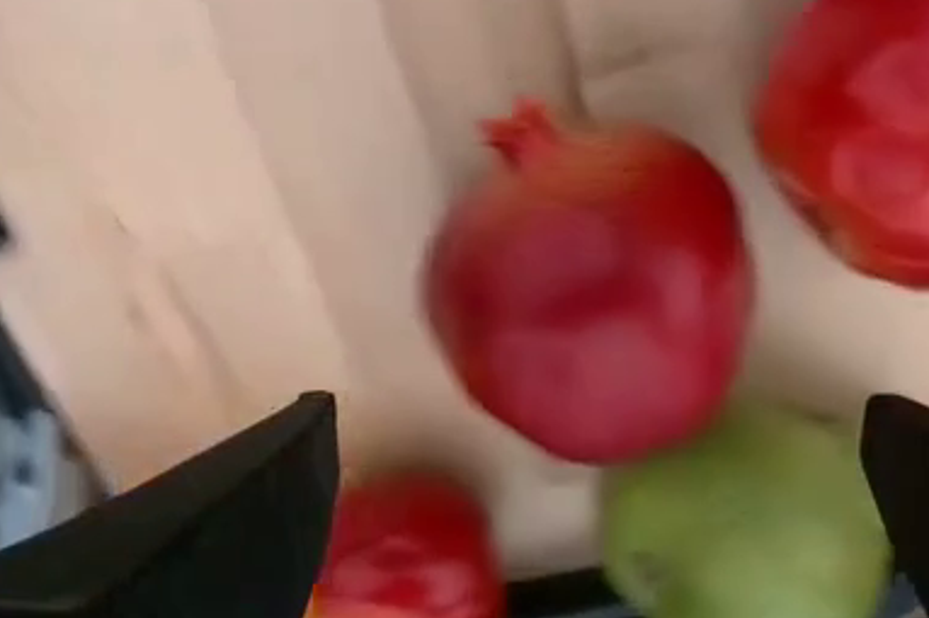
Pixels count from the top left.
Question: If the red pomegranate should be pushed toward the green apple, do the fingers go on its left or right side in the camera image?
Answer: left

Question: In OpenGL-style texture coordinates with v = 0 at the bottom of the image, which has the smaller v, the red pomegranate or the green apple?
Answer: the green apple

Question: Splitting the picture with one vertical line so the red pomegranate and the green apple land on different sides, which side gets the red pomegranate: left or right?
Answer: left

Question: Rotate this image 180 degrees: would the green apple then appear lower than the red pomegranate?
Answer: no

